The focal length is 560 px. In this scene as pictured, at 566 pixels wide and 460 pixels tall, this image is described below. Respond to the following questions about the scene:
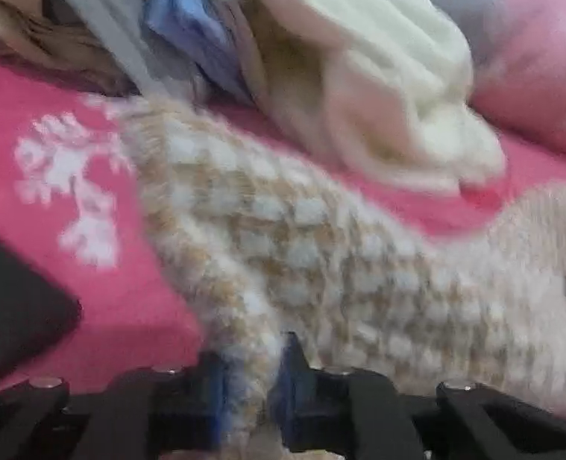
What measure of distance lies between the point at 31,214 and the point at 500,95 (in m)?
0.61

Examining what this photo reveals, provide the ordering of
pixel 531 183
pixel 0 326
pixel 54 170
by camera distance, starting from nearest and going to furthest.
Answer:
pixel 0 326 → pixel 54 170 → pixel 531 183

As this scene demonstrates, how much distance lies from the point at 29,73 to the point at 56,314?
0.24m

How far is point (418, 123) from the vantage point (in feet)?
1.33

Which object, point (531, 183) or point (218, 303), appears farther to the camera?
point (531, 183)

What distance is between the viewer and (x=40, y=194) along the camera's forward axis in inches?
10.38

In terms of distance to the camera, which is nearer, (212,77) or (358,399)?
(358,399)

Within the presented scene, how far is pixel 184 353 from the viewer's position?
21.8 centimetres

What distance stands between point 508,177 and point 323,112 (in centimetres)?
26.6

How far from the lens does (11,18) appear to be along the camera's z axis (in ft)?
1.16

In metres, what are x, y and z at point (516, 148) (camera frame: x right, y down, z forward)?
(0.300, -0.102, 0.664)

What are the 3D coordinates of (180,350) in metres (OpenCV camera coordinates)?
(-0.041, 0.049, 0.220)

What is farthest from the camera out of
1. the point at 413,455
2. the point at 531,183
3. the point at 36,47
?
the point at 531,183

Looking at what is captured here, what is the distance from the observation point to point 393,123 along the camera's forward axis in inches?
15.52

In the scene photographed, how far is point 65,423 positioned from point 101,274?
0.521 ft

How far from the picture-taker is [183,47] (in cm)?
38.1

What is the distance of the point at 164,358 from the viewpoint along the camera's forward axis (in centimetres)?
21.3

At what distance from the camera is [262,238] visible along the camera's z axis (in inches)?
5.33

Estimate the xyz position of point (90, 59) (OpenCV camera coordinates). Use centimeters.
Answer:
(-13.9, -12.4, 37.3)

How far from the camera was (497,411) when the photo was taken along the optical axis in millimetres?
89

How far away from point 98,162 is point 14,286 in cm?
11.9

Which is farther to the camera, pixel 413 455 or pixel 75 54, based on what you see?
pixel 75 54

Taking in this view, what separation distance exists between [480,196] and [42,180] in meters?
0.38
